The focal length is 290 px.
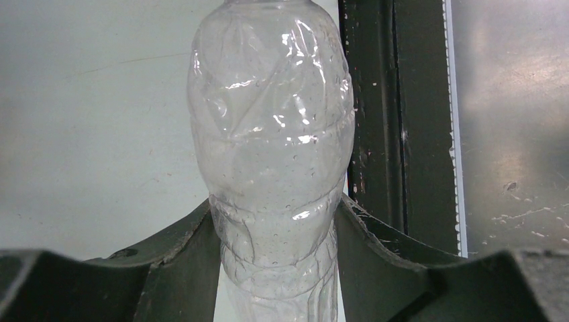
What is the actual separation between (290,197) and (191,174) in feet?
0.970

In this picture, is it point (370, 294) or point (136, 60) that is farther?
point (136, 60)

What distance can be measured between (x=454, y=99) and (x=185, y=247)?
0.358 metres

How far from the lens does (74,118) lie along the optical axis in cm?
36.5

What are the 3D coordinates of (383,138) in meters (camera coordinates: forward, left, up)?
(0.344, -0.116, 0.028)

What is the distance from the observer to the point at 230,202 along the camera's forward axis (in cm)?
9.0

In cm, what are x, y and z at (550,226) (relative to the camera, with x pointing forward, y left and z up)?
(33.1, -30.6, -7.5)

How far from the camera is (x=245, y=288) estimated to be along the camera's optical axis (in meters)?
0.114

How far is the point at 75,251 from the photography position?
36.0 centimetres

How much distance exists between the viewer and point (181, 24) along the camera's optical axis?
36.4cm

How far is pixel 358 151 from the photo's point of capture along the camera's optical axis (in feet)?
1.137

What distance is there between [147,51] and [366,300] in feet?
1.279

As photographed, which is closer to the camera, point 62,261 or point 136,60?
point 62,261

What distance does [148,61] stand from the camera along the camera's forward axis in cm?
36.4

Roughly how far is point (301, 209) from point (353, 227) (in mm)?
20

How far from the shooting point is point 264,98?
0.075 meters

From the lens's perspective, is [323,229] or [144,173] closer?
[323,229]
